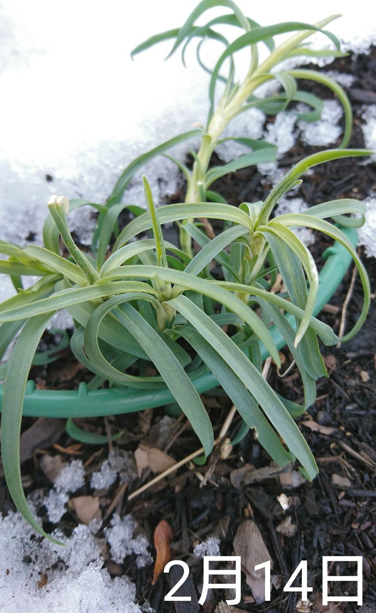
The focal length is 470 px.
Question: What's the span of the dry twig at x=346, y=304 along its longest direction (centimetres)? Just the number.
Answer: 4.7

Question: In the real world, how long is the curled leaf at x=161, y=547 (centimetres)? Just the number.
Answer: 3.0

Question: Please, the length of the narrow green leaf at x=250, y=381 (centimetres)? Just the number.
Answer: 7.9

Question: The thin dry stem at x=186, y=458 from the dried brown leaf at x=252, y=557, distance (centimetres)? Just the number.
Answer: 5.1

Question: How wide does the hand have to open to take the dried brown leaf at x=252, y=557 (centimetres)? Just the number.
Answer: 1.5

